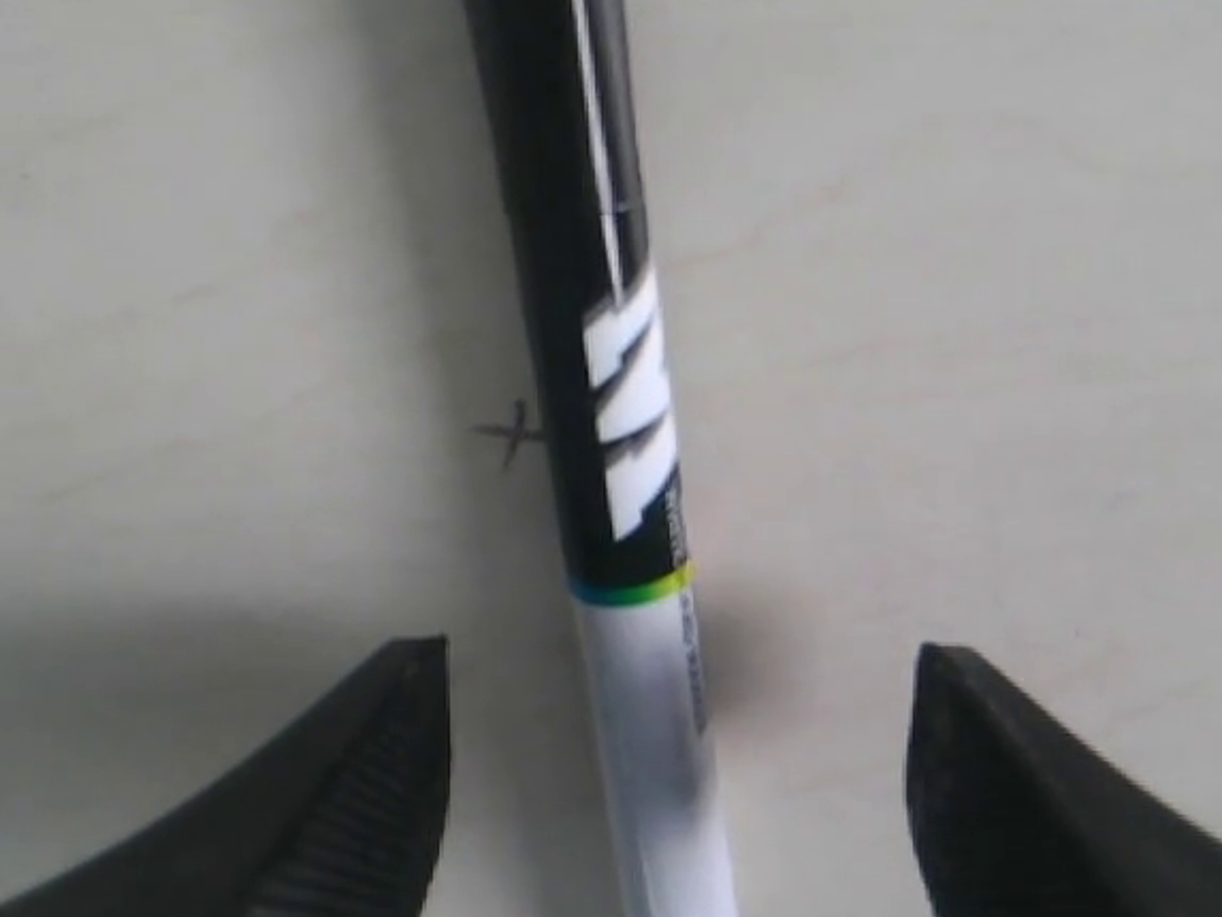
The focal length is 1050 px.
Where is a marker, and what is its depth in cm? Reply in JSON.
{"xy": [547, 30], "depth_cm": 9.9}
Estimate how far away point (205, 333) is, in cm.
12.3
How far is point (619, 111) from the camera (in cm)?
10.3
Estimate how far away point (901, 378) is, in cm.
12.2
